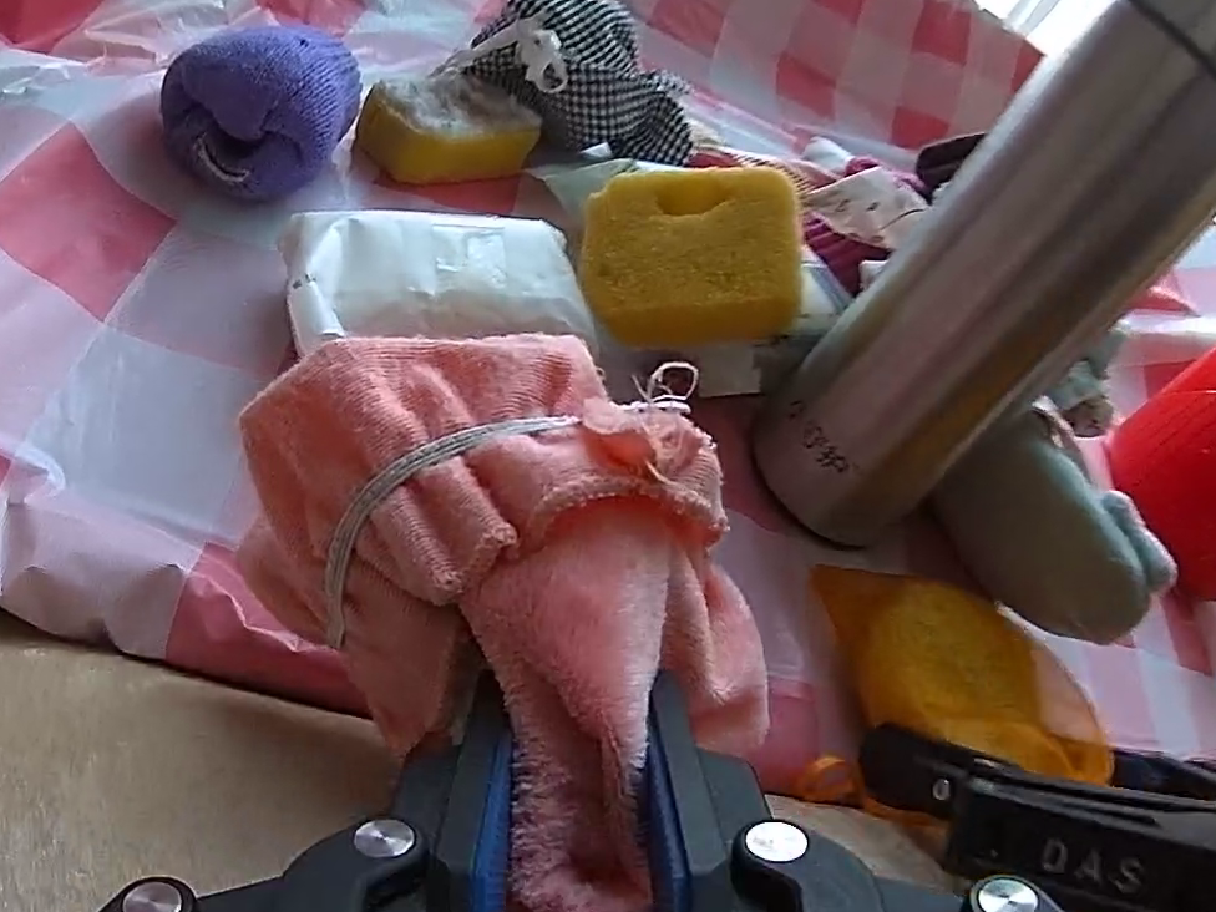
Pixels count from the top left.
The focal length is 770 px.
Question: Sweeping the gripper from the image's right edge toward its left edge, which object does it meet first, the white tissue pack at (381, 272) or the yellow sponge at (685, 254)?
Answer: the yellow sponge

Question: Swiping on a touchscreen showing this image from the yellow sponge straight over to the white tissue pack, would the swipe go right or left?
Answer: left

